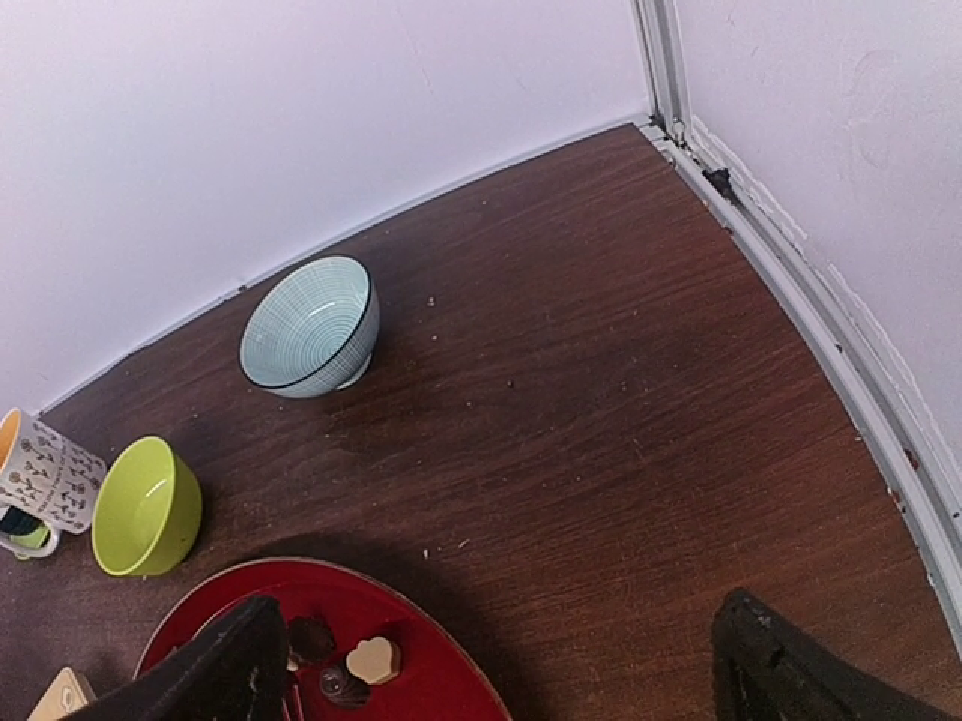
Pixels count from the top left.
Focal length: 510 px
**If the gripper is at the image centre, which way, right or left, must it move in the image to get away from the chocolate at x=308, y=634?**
right

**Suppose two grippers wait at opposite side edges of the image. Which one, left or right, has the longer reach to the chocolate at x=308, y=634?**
right

